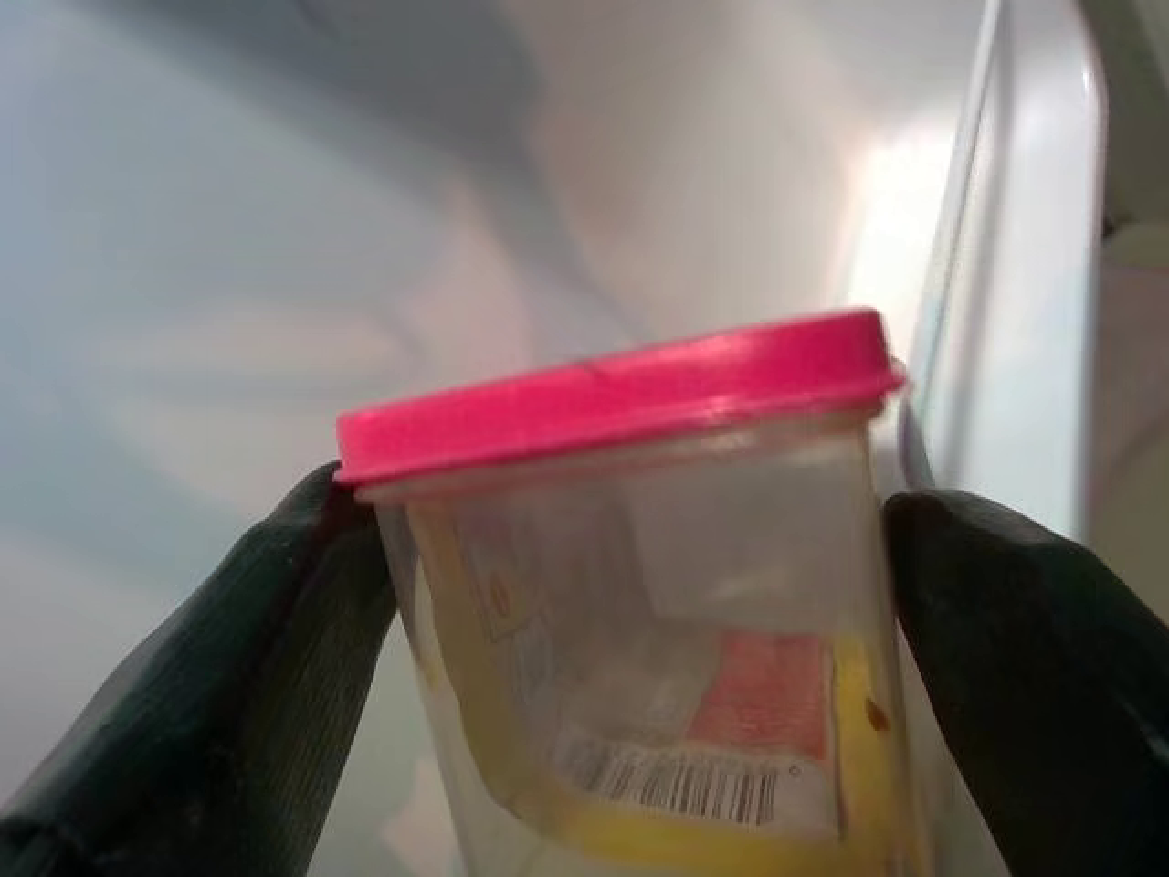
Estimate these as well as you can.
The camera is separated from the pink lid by 7cm.
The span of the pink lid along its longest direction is 6cm.
